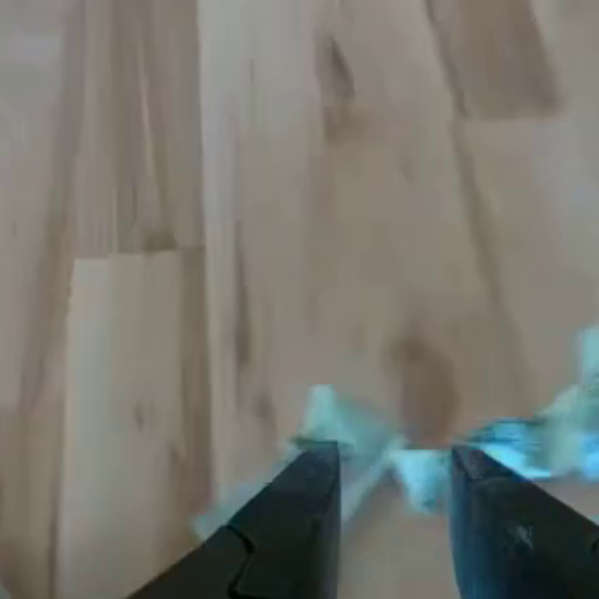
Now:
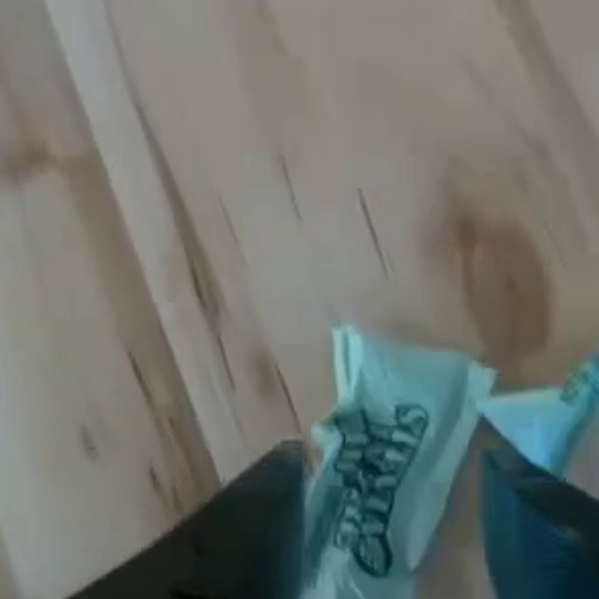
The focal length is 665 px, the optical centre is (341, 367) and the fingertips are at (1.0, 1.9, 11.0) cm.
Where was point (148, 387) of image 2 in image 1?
[187, 393]
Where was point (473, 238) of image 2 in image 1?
[416, 358]
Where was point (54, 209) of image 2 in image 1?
[166, 274]
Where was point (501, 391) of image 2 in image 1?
[408, 447]
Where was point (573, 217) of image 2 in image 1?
[482, 360]
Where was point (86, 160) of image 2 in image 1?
[196, 250]
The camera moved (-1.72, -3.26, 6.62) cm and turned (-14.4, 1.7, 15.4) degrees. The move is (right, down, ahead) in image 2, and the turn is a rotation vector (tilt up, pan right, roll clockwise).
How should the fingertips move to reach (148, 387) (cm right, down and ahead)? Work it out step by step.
Match in image 1: (187, 393)
Lens distortion: small
Corrected for the turn = (187, 393) rotated by (14.4, -1.7, -15.4) degrees = (154, 270)
Disparity in y = 270 - 387 = -117 px
Pixels from centre = 270 - 367 = -97 px
Depth = (focal length * move down - pixels from centre * move ahead) / disparity = (665 * (-3.26) - (-97) * 6.62) / (-117) = (-2167.9 - (-642.14)) / (-117) = -1525.76 / (-117) = 13.0 cm
Right of the camera = (x - centre x) * depth / focal length = (148 - 341) * 13.0 / 665 = -3.8 cm
Down from the camera = (y - centre y) * depth / focal length = (387 - 367) * 13.0 / 665 = 0.4 cm
Offset = (right, down, depth) - fingertips = (-3.8, 0.4, 13.0) - (1.0, 1.9, 11.0) = (-4.8, -1.5, 2.0) cm
Between the fingers? no
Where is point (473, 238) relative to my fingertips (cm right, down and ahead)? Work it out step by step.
Match in image 1: (416, 358)
Lens distortion: small
Corrected for the turn = (416, 358) rotated by (14.4, -1.7, -15.4) degrees = (371, 171)
Disparity in x = 371 - 473 = -102 px
Pixels from centre = 371 - 341 = 30 px
Depth = (focal length * move right - pixels from centre * move ahead) / disparity = (665 * (-1.72) - 30 * 6.62) / (-102) = (-1143.8 - 198.6) / (-102) = -1342.4 / (-102) = 13.2 cm
Right of the camera = (x - centre x) * depth / focal length = (473 - 341) * 13.2 / 665 = 2.6 cm
Down from the camera = (y - centre y) * depth / focal length = (238 - 367) * 13.2 / 665 = -2.6 cm
Offset = (right, down, depth) - fingertips = (2.6, -2.6, 13.2) - (1.0, 1.9, 11.0) = (1.6, -4.5, 2.2) cm
Between the fingers? no
